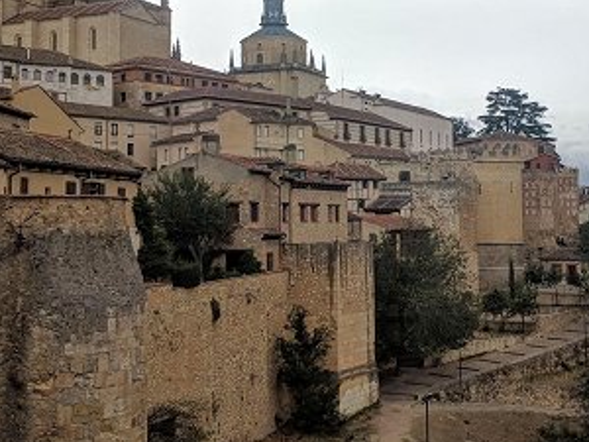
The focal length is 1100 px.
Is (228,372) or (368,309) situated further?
(368,309)

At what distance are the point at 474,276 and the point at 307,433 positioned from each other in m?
28.2

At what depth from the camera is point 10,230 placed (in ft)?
62.6

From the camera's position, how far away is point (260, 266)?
3404 centimetres

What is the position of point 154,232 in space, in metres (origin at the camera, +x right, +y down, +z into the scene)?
(-3.73, 0.30, 29.78)

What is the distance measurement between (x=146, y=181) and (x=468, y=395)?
1400 centimetres

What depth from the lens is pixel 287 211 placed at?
37886 mm

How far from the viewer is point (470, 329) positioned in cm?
4303

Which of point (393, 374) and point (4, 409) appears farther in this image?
point (393, 374)

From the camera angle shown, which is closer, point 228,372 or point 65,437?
point 65,437

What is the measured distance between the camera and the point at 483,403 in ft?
132

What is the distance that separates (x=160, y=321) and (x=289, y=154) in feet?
96.1

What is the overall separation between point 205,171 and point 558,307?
26855 mm

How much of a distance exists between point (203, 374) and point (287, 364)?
6.13m

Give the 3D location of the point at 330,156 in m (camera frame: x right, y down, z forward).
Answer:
(2.11, -3.75, 63.52)

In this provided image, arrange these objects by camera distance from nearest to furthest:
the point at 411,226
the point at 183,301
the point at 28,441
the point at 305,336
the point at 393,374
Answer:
1. the point at 28,441
2. the point at 183,301
3. the point at 305,336
4. the point at 393,374
5. the point at 411,226

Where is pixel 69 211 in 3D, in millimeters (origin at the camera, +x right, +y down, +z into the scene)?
(-3876, -184, 19358)

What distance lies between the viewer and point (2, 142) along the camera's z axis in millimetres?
24366

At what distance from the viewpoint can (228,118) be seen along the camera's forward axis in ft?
199

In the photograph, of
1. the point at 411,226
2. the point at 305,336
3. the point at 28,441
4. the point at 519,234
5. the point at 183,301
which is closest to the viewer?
the point at 28,441

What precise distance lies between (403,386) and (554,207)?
30.8 meters

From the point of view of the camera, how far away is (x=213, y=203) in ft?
108

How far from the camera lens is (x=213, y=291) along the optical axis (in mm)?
29012
